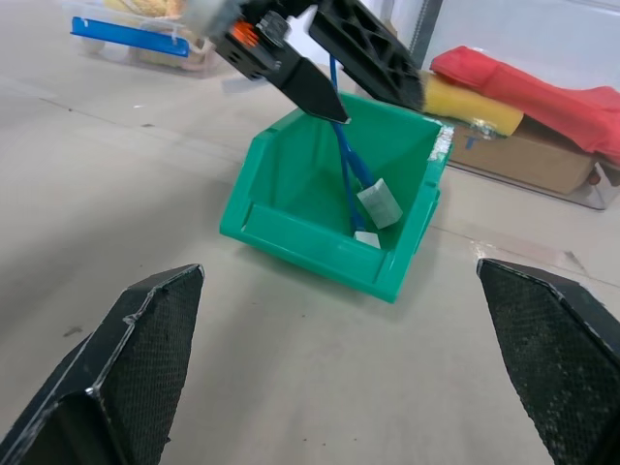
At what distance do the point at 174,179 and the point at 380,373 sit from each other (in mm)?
225

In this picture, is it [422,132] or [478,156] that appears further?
[478,156]

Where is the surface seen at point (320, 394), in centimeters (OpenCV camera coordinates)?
(0.7, 8.2, 19.1)

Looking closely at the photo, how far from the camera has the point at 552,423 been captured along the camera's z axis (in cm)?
7.1

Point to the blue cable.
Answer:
[343,165]

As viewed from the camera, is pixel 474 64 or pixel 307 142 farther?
pixel 474 64

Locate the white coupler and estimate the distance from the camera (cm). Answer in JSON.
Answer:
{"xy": [379, 204], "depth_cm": 28.9}

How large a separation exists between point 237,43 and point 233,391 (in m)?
0.165

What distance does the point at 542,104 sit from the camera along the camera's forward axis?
36.9 centimetres

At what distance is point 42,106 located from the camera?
1.283ft

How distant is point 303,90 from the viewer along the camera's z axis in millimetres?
216

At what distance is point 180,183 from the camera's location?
31.9 centimetres

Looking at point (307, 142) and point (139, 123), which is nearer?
point (307, 142)

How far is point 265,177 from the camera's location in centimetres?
24.5

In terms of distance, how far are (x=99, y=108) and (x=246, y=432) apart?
37.8cm

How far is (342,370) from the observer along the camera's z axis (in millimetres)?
204

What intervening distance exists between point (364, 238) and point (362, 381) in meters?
0.098

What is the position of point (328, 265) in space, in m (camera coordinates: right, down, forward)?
(0.014, 0.021, 0.232)

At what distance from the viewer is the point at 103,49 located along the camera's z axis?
1.785 feet
